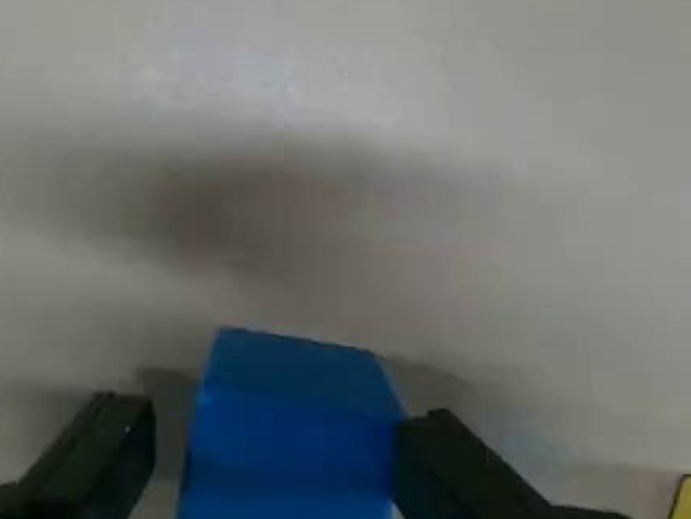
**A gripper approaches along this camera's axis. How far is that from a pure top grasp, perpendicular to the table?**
13°.

